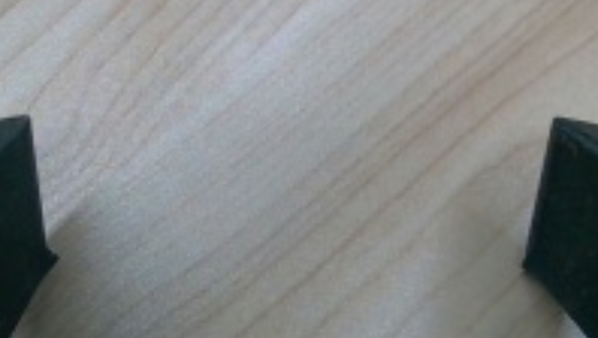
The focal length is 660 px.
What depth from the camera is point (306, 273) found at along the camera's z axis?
102mm

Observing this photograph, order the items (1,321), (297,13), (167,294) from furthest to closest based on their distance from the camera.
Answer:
(297,13), (167,294), (1,321)

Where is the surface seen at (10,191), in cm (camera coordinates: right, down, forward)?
(-3.7, 0.3, 8.2)

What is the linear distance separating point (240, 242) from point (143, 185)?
0.74 inches

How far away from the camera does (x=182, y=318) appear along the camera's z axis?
98mm

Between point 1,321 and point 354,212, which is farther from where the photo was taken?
point 354,212

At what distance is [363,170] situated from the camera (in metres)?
0.11

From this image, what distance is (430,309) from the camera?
0.10 m

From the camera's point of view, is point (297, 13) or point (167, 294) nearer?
point (167, 294)

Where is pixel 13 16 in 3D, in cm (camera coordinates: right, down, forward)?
(-5.3, -2.8, 11.8)

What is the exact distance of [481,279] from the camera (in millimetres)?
105

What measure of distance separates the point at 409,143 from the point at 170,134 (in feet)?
0.13

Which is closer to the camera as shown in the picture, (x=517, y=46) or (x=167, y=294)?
(x=167, y=294)

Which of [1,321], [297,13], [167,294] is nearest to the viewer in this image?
[1,321]

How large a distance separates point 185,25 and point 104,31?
0.59 inches

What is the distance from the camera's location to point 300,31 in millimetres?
122

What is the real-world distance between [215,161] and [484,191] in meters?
0.04

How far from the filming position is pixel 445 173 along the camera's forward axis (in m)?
0.11

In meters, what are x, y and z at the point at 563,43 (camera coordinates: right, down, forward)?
(0.048, -0.023, 0.125)

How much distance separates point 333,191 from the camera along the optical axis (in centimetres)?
10.9

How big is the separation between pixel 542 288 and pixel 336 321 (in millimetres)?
33

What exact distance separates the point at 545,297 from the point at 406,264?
2.2 cm

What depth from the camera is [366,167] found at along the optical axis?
0.11 meters
